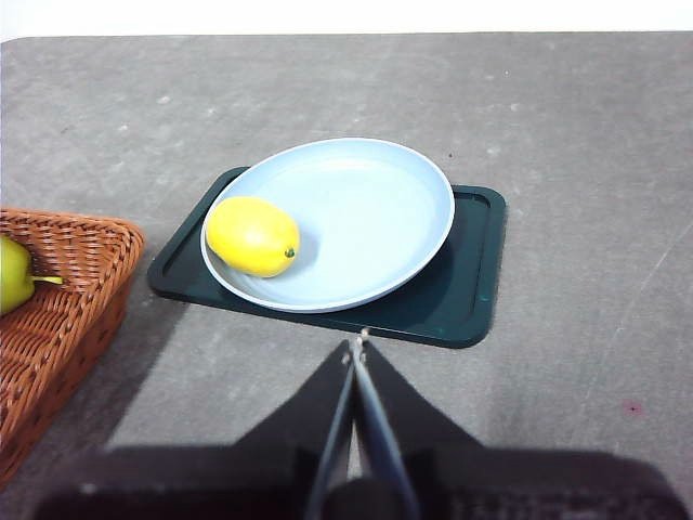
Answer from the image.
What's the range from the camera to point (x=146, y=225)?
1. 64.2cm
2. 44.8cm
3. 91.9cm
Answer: 2
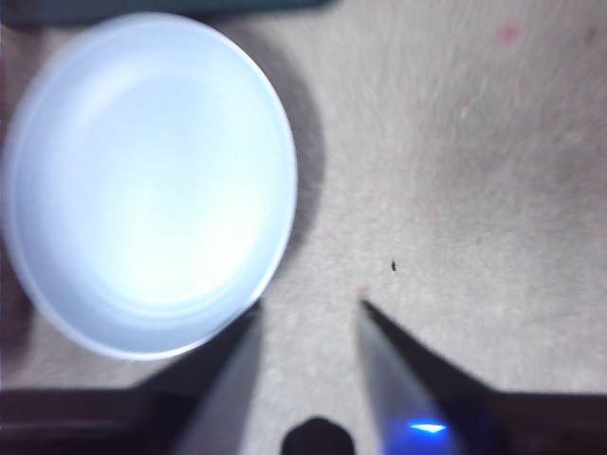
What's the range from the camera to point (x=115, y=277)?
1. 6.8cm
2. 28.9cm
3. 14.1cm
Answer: 2
